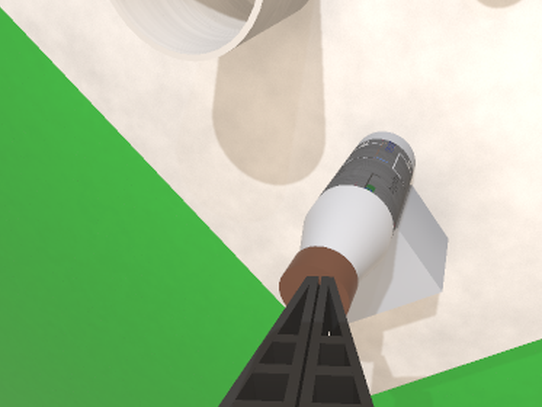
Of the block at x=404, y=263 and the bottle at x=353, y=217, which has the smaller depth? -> the bottle
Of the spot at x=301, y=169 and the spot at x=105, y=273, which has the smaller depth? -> the spot at x=301, y=169
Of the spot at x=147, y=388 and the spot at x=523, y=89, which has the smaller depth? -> the spot at x=523, y=89
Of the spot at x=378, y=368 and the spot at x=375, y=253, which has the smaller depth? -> the spot at x=375, y=253
